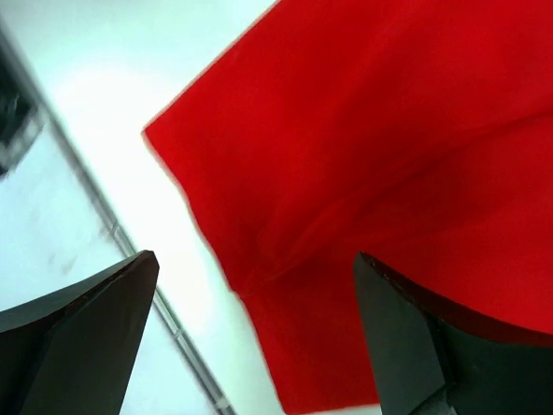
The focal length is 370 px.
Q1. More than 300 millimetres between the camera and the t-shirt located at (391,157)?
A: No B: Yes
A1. A

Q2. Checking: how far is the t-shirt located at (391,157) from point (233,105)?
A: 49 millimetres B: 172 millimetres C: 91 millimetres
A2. C

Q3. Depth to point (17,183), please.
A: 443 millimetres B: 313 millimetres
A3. B

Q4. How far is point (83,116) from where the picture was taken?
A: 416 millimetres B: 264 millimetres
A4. B

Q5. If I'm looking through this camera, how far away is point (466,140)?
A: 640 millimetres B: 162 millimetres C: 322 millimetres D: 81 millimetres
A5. B

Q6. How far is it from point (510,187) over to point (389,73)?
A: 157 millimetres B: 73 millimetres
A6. B

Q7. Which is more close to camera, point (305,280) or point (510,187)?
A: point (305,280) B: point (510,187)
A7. B

